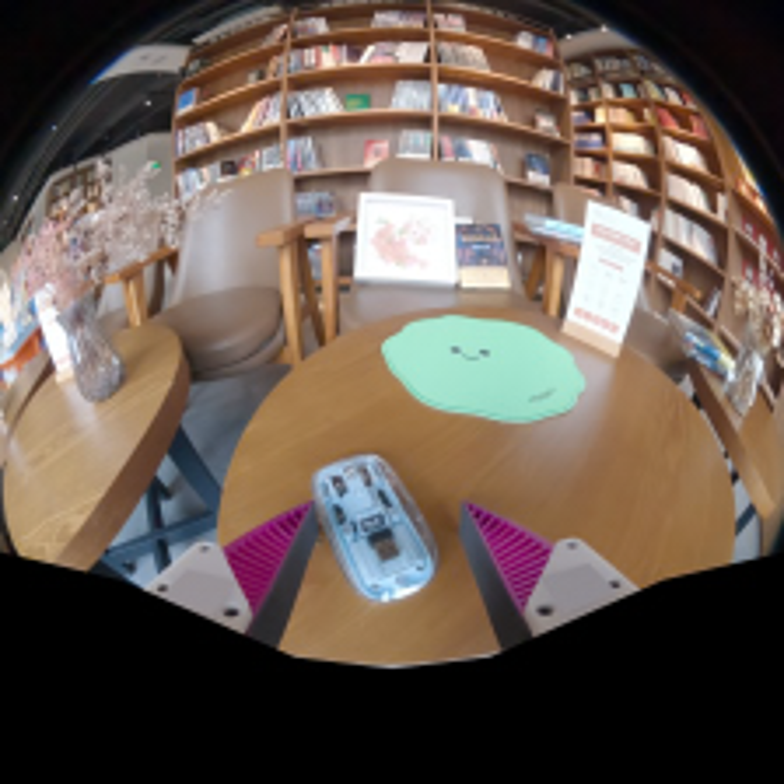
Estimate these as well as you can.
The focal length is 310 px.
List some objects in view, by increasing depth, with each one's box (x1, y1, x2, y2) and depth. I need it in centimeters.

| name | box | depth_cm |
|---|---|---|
| white sign stand | [564, 203, 651, 357] | 31.6 |
| green mouse pad | [382, 315, 584, 424] | 34.1 |
| brown leather chair | [154, 168, 322, 382] | 78.8 |
| white framed picture | [354, 192, 458, 287] | 81.8 |
| dark blue book | [455, 224, 511, 287] | 82.3 |
| brown leather chair | [304, 158, 539, 340] | 82.7 |
| dark blue book | [525, 154, 550, 186] | 140.8 |

